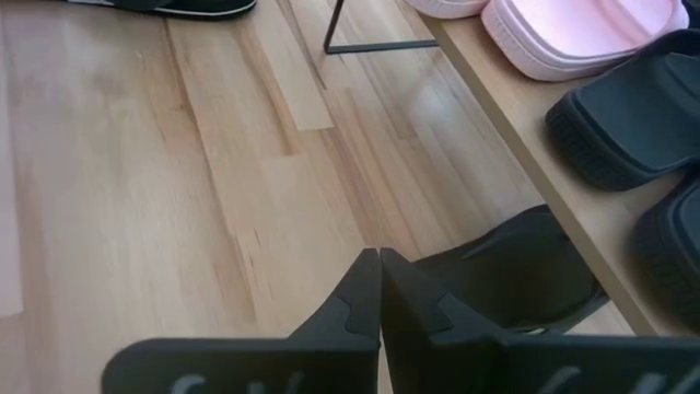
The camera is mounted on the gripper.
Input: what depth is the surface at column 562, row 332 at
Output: The depth is 13.4 inches.
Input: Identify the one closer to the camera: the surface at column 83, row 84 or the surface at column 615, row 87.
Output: That's the surface at column 615, row 87.
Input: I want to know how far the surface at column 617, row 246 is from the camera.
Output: Approximately 8.4 inches.
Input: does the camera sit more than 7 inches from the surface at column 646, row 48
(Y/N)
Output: Y
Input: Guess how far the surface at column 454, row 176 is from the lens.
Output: It's roughly 15.7 inches from the lens.
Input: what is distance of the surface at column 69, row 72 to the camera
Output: Somewhere near 12.6 inches.
